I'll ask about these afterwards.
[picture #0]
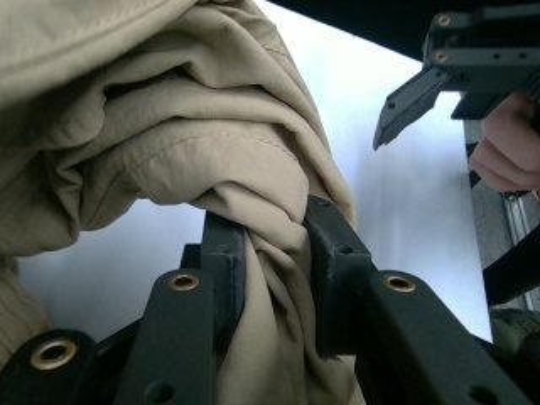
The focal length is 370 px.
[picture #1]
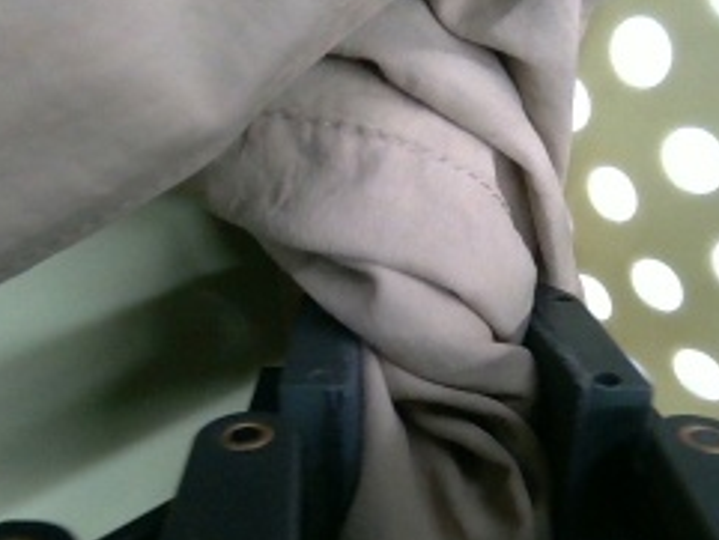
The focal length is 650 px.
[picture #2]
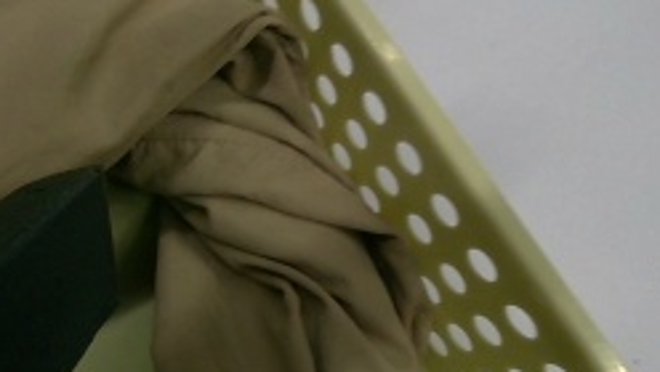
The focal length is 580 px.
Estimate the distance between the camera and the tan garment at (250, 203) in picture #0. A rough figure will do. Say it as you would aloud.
Nine centimetres

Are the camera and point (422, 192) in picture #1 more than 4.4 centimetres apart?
Yes

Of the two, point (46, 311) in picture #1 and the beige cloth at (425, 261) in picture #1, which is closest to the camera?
The beige cloth at (425, 261) in picture #1

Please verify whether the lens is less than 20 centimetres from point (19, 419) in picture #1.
Yes

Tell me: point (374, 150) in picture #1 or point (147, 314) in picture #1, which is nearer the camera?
Point (374, 150) in picture #1

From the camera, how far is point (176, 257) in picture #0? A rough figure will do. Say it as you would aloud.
Twenty-two centimetres

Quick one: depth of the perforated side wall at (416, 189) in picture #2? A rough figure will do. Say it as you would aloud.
Fifteen centimetres

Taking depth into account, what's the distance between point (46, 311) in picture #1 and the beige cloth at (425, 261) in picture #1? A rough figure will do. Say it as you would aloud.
Nine centimetres

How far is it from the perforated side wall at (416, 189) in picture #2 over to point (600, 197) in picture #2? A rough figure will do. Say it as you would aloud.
Thirteen centimetres

